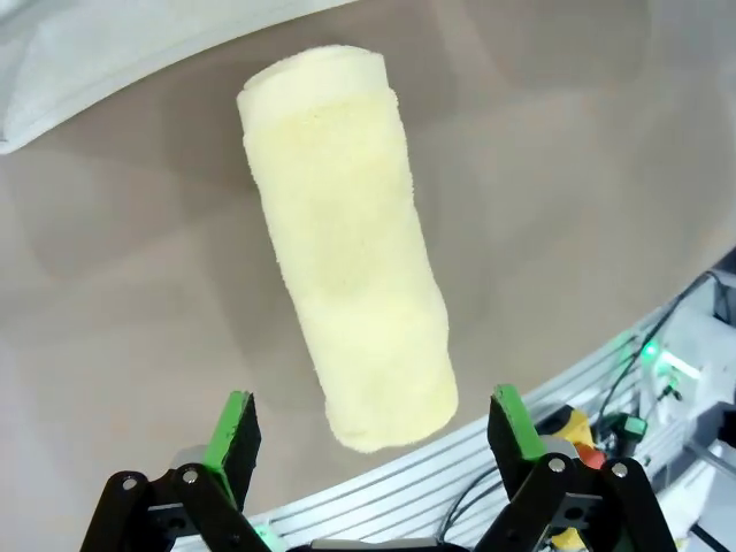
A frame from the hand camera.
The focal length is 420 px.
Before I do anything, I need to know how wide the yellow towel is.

71 mm

